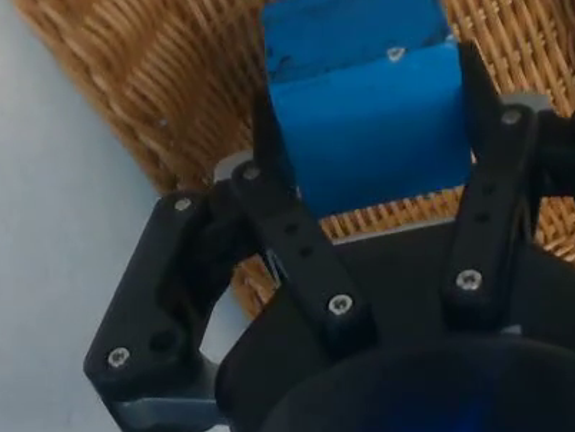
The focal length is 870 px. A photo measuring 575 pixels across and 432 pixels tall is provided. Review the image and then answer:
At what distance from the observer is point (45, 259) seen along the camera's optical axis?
0.391 m

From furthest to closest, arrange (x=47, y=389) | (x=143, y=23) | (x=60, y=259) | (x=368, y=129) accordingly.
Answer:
1. (x=47, y=389)
2. (x=60, y=259)
3. (x=143, y=23)
4. (x=368, y=129)

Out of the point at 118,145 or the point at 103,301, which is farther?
the point at 103,301

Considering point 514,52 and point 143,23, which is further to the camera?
point 514,52

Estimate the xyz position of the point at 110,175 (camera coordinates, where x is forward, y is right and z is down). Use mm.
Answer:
(371, -76, -17)

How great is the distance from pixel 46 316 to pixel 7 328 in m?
0.019

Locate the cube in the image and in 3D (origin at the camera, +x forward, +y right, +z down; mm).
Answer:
(364, 102), at (199, 17, -26)

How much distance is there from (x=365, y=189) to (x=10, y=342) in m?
0.260

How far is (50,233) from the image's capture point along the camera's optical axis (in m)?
0.383

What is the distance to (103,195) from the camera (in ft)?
1.234

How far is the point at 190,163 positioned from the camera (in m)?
0.309

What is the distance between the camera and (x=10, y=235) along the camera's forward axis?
38.1 cm

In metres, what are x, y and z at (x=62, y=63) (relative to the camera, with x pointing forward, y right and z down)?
(0.276, -0.072, -0.048)

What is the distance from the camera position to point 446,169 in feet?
0.700

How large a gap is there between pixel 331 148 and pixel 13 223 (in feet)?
0.707

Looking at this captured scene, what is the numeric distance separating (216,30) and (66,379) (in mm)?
206

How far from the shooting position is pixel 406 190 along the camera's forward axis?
0.218m

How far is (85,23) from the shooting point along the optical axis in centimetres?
27.9
